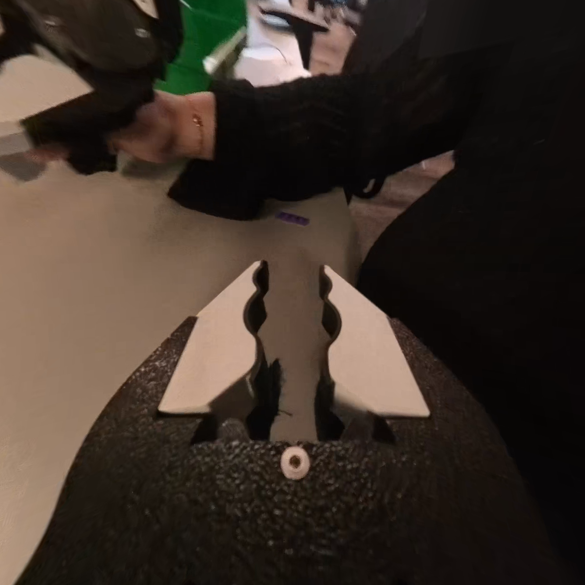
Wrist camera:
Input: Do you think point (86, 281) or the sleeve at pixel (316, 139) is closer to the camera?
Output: Point (86, 281).
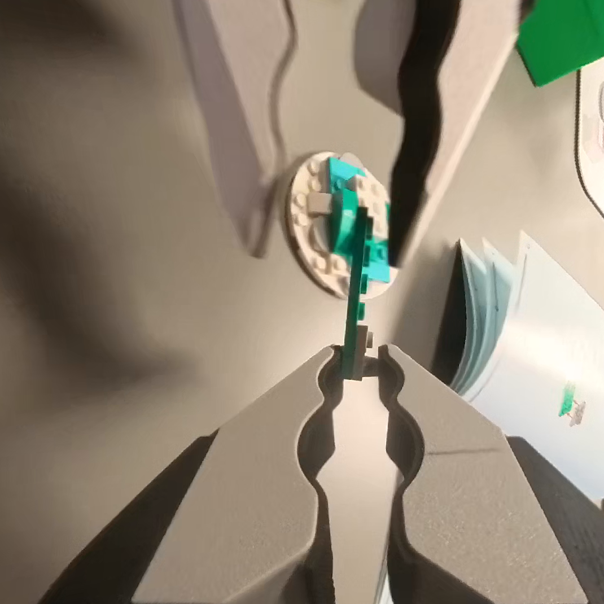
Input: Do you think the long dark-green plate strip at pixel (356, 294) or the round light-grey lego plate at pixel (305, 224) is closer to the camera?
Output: The long dark-green plate strip.
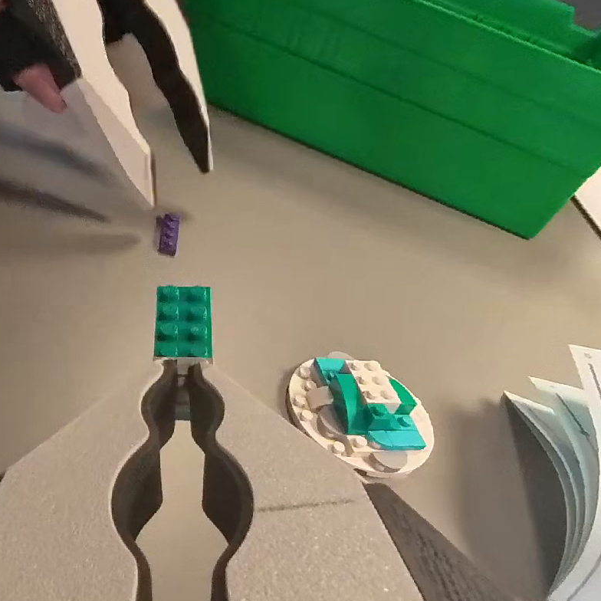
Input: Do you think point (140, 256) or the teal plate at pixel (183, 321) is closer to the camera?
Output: The teal plate at pixel (183, 321).
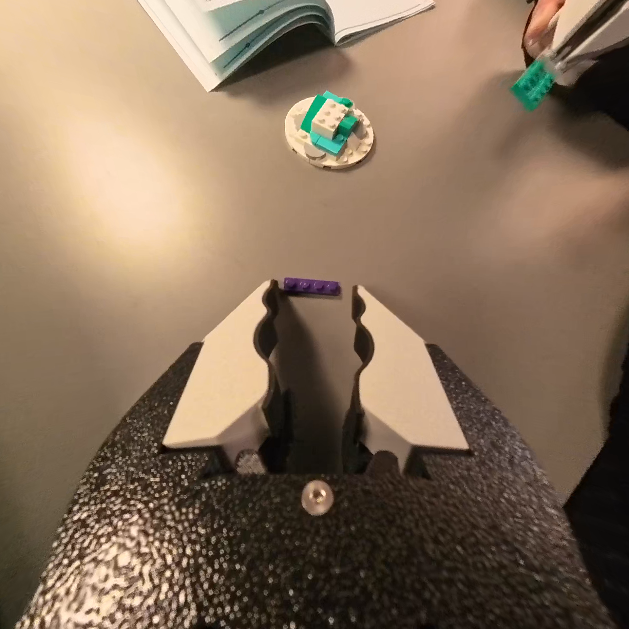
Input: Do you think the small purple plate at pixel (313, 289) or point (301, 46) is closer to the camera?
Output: The small purple plate at pixel (313, 289).
